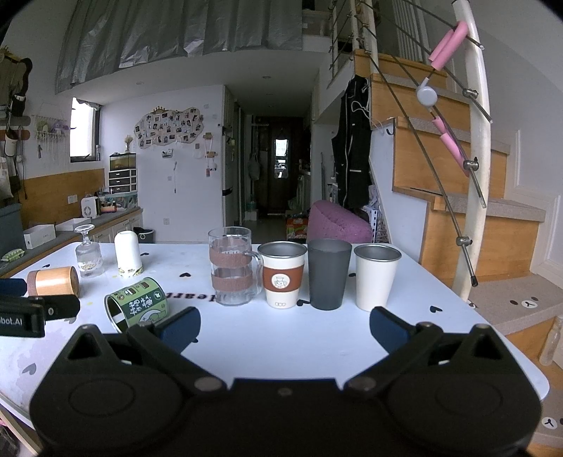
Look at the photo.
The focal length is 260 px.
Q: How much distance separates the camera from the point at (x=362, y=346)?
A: 343 mm
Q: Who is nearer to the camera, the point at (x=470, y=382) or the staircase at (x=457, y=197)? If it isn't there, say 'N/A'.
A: The point at (x=470, y=382)
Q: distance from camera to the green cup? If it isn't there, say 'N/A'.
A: 328 mm
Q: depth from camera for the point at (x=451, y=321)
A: 382 mm
